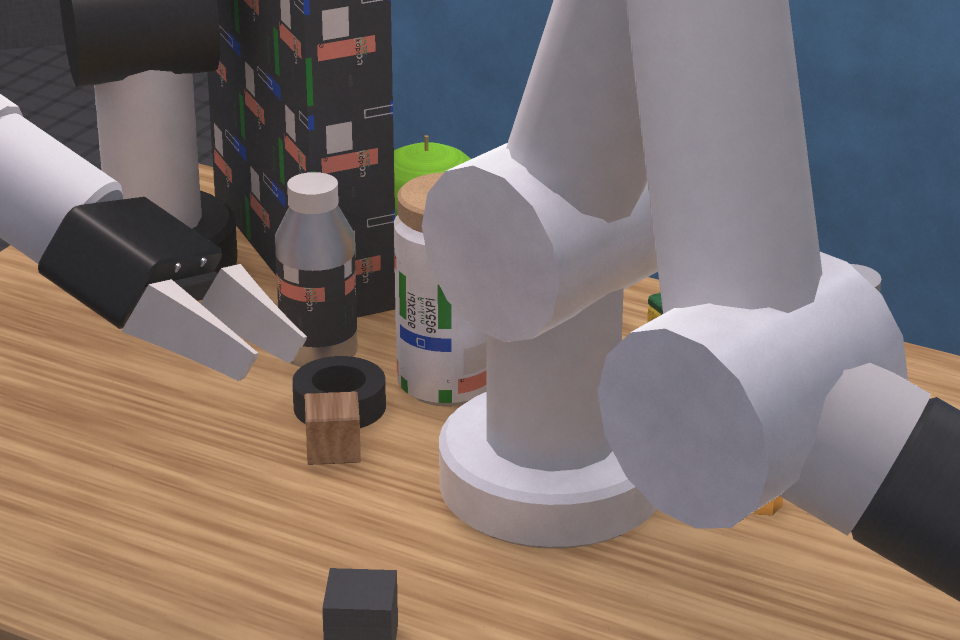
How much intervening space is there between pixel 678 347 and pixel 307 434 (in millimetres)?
364

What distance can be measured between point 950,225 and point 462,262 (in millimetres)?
671

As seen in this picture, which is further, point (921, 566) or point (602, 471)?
point (602, 471)

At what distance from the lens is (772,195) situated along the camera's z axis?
1036 mm

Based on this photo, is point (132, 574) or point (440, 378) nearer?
point (132, 574)

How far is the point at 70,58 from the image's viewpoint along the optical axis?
1.467m

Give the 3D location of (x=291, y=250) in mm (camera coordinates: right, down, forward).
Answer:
(-112, -41, 1394)

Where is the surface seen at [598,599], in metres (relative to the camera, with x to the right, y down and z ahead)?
(0.062, 0.146, 1.224)

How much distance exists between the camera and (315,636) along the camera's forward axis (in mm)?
1196

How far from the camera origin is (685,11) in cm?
104.1

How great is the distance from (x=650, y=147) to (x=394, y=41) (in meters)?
0.923

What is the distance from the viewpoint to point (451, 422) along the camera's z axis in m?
1.309

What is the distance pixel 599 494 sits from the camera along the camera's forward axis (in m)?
1.250

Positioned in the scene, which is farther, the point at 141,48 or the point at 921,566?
the point at 141,48

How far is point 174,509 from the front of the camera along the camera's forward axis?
1.296m

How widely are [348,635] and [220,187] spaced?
52.0 cm

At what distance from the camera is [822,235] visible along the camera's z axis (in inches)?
72.32
